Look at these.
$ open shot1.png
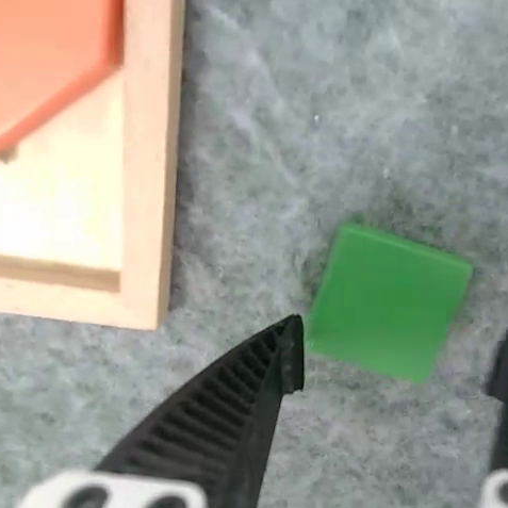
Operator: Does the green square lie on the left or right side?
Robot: right
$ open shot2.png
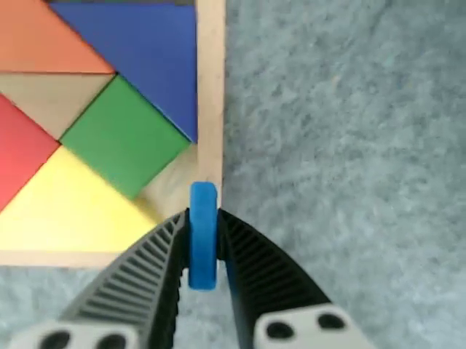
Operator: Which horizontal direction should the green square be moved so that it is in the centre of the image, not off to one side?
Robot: right
